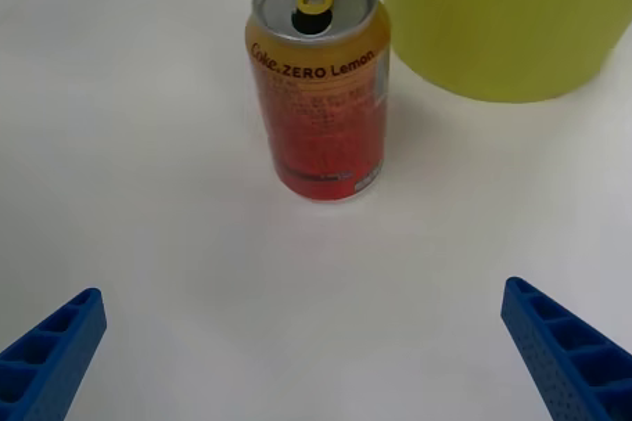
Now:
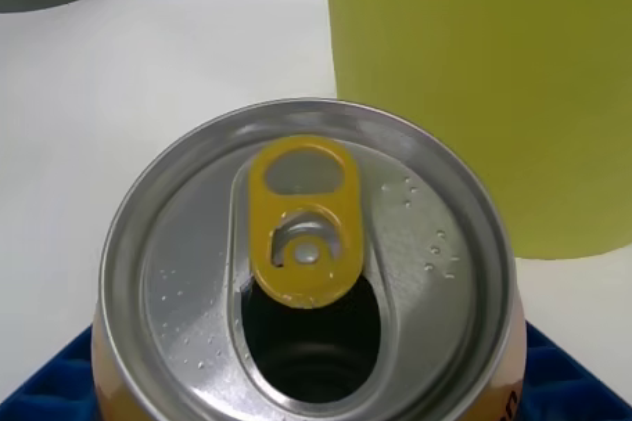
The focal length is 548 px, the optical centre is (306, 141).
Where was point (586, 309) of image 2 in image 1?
[503, 126]
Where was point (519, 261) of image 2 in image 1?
[472, 98]
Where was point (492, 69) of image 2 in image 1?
out of view
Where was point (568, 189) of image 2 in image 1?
[491, 46]
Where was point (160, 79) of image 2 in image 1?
out of view
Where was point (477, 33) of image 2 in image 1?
out of view
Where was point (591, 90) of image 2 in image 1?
out of view
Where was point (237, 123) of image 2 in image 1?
out of view
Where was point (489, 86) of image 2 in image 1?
out of view
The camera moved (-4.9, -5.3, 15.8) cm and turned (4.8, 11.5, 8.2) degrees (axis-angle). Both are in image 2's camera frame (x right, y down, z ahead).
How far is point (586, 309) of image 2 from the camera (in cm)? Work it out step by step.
Same point in image 1: (503, 126)
Lens distortion: small
Without the rotation = (503, 126) rotated by (-4.8, -11.5, -8.2) degrees = (385, 153)
Parallax in x = 385 - 586 = -201 px
Pixels from centre = 385 - 306 = 79 px
Depth = (focal length * move right - pixels from centre * move ahead) / parallax = (548 * (-4.9) - 79 * 15.8) / (-201) = (-2685.2 - 1248.2) / (-201) = -3933.4 / (-201) = 19.6 cm
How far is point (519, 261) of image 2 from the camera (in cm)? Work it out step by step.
Same point in image 1: (472, 98)
Lens distortion: small
Without the rotation = (472, 98) rotated by (-4.8, -11.5, -8.2) degrees = (353, 130)
Parallax in x = 353 - 519 = -166 px
Pixels from centre = 353 - 306 = 47 px
Depth = (focal length * move right - pixels from centre * move ahead) / parallax = (548 * (-4.9) - 47 * 15.8) / (-166) = (-2685.2 - 742.6) / (-166) = -3427.8 / (-166) = 20.6 cm
